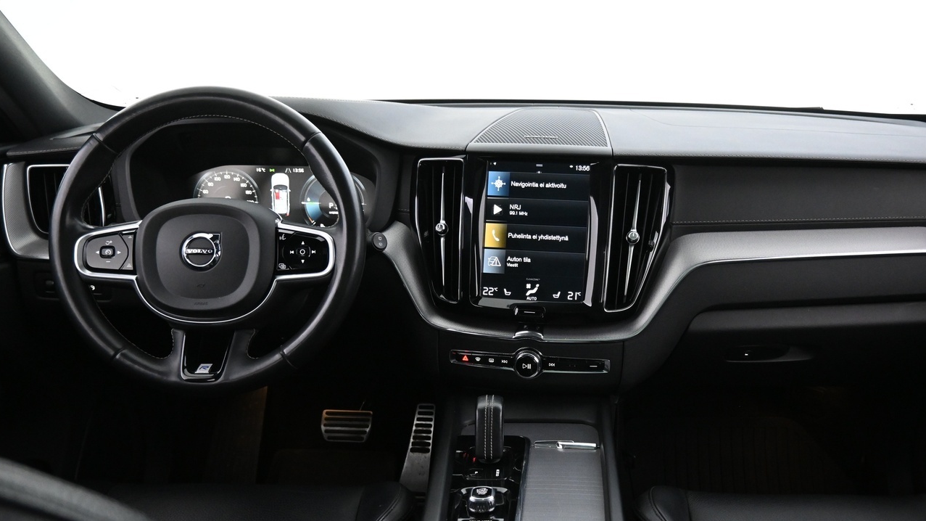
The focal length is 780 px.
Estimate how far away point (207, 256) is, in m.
0.913
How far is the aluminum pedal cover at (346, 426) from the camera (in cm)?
144.3
